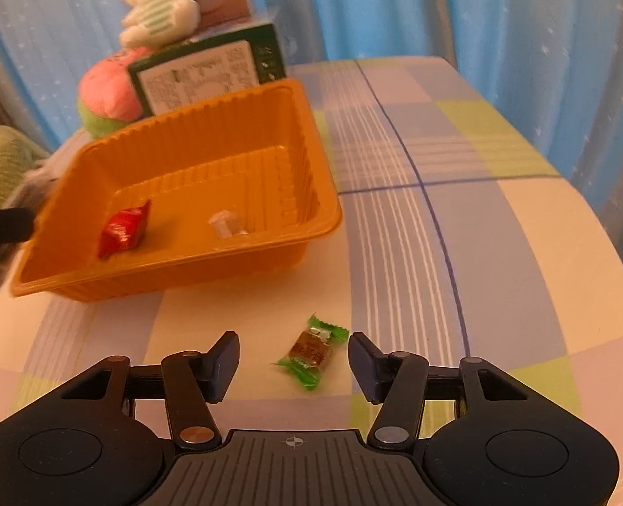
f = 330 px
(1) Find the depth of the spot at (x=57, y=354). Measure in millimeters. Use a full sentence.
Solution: The spot at (x=57, y=354) has a depth from the camera of 216 mm.
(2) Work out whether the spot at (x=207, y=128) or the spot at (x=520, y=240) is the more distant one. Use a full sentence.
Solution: When the spot at (x=207, y=128) and the spot at (x=520, y=240) are compared by camera distance, the farther is the spot at (x=207, y=128).
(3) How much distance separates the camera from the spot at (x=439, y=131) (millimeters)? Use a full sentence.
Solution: The z-distance from the camera to the spot at (x=439, y=131) is 336 mm.
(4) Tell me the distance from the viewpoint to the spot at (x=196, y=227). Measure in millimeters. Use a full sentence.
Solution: The range from the camera to the spot at (x=196, y=227) is 283 mm.
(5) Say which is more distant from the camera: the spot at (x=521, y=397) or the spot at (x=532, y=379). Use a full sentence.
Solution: Of the spot at (x=521, y=397) and the spot at (x=532, y=379), the more remote from the camera is the spot at (x=532, y=379).
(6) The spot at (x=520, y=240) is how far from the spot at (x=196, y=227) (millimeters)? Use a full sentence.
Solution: The 3D distance between the spot at (x=196, y=227) and the spot at (x=520, y=240) comes to 274 mm.
